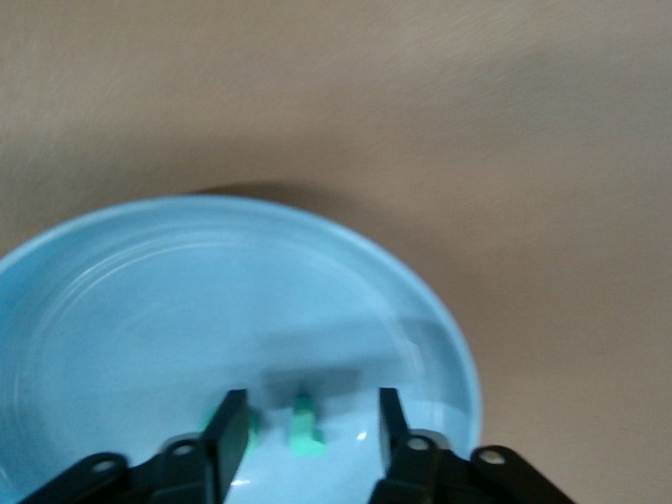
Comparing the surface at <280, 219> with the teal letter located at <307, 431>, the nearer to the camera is the surface at <280, 219>.
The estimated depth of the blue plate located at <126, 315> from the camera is 15.2 cm.
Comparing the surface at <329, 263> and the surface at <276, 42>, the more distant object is the surface at <329, 263>.
